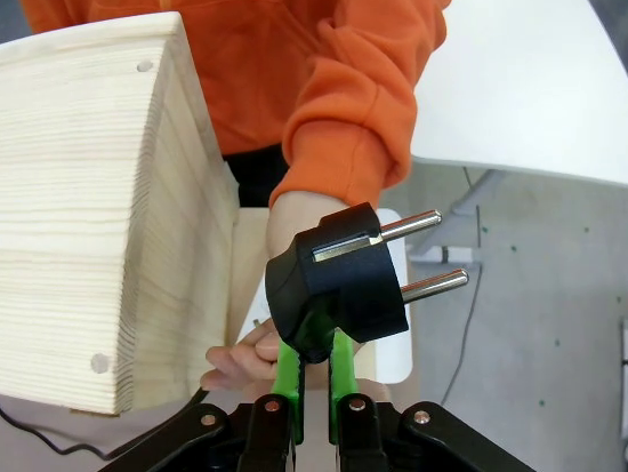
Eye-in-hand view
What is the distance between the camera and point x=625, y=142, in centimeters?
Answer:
63 cm
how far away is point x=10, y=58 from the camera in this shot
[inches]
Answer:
7 in
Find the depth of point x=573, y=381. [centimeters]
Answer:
133 cm
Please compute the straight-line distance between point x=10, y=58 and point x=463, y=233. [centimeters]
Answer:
152 cm
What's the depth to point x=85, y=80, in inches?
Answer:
7 in
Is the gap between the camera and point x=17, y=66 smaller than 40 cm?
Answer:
yes
